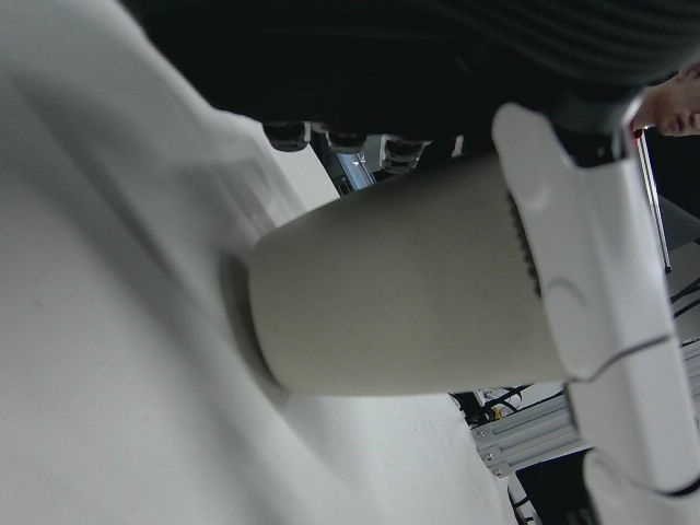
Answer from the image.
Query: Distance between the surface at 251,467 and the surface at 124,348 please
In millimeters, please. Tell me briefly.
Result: Going straight from the surface at 251,467 to the surface at 124,348 covers 47 millimeters.
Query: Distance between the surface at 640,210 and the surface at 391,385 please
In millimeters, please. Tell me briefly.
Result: Going straight from the surface at 640,210 to the surface at 391,385 covers 72 millimeters.
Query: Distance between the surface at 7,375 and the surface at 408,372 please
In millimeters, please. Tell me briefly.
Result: Going straight from the surface at 7,375 to the surface at 408,372 covers 79 millimeters.
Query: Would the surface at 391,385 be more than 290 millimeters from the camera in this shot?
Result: no
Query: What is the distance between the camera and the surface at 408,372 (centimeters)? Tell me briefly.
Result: The depth of the surface at 408,372 is 12.0 centimeters.
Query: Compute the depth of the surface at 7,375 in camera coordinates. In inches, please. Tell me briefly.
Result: Seen from the camera, the surface at 7,375 lies at a depth of 2.9 inches.
